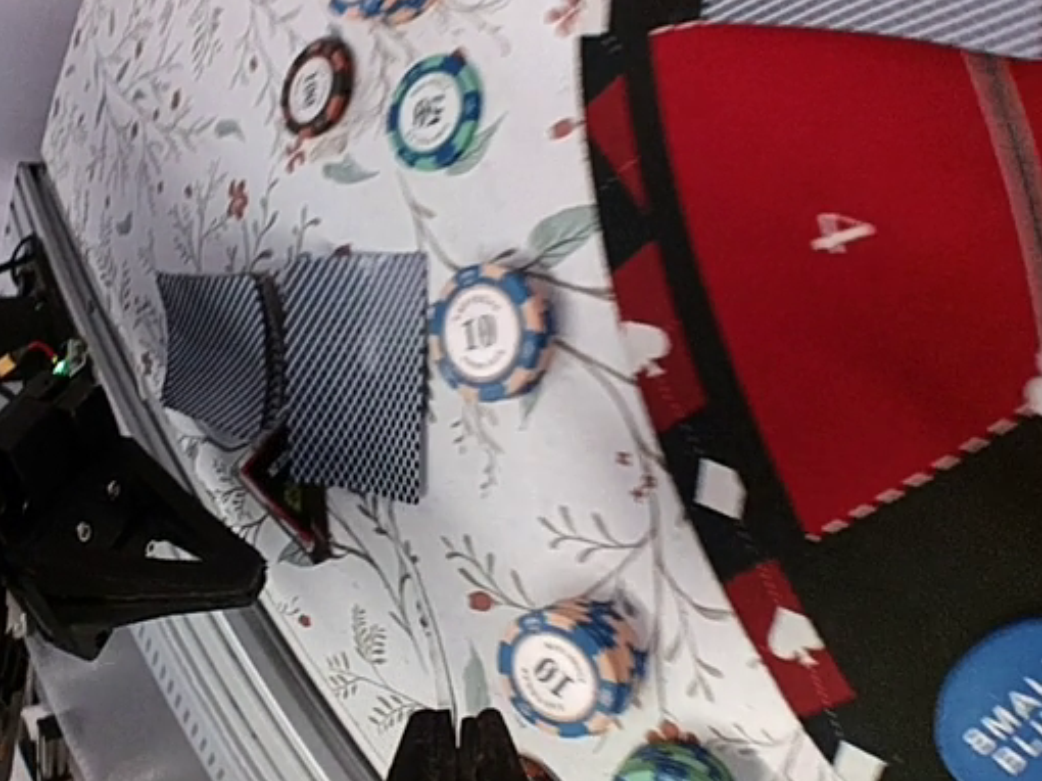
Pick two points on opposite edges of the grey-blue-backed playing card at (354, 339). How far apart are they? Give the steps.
Physical size ≈ 8.6 cm
Opposite edges: (354, 254), (354, 489)
Size in pixels = 489 − 254 = 235 px
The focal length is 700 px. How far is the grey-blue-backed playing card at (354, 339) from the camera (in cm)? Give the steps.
Depth = focal length × physical size / size in pixels = 700 × 8.6 / 235 = 25.6 cm
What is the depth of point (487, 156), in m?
0.206
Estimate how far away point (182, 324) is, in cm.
30.0
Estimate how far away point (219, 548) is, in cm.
22.2
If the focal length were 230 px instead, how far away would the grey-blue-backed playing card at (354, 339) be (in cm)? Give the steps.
Depth = focal length × physical size / size in pixels = 230 × 8.6 / 235 = 8.4 cm
